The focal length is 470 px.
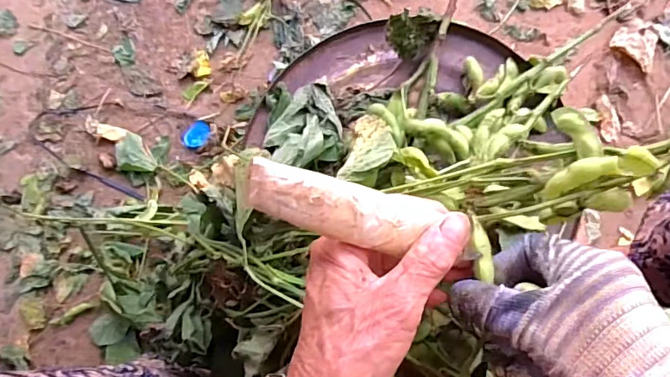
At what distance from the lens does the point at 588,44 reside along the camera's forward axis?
2.392ft

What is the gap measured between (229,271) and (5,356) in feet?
1.76

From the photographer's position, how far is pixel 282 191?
0.681 ft

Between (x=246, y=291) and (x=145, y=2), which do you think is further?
(x=145, y=2)

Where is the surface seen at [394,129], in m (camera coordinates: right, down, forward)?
(0.047, -0.046, 0.374)

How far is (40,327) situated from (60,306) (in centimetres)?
4.7

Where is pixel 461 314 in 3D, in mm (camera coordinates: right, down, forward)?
(69, 69, 254)

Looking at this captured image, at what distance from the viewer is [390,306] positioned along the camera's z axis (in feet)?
0.69

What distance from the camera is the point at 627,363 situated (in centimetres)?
21.0

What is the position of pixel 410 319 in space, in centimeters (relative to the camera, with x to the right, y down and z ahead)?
(3.4, 5.9, 20.8)

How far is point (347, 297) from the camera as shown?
0.21 meters

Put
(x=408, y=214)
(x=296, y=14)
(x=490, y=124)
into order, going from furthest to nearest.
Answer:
(x=296, y=14), (x=490, y=124), (x=408, y=214)

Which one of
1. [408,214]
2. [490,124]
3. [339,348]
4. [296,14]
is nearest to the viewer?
[339,348]

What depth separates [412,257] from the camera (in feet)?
0.74

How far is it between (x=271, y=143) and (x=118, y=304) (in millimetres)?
435

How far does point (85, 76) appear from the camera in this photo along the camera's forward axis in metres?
0.82

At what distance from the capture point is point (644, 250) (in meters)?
0.39

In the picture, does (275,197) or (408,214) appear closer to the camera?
(275,197)

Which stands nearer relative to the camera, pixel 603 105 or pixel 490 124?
pixel 490 124

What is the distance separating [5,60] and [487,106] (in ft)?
2.83

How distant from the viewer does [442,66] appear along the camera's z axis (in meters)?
0.40

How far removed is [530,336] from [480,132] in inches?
6.45

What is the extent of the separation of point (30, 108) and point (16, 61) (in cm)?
9.3
